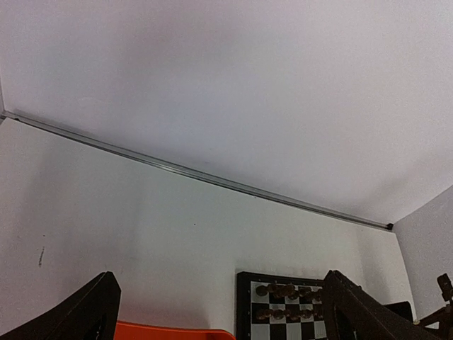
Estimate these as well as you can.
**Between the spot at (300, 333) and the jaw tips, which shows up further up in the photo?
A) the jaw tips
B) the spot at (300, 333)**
A

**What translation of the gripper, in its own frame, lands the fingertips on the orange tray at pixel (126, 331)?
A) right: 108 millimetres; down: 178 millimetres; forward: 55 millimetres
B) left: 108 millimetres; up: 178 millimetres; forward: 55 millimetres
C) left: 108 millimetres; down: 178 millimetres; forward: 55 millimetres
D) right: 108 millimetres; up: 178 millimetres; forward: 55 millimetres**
C

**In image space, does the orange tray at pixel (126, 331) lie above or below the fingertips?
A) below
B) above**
A

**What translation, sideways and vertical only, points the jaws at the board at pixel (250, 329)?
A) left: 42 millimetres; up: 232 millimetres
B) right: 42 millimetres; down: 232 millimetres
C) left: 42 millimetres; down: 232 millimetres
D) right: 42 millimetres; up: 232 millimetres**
B

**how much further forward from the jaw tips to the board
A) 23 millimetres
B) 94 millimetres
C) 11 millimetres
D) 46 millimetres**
B

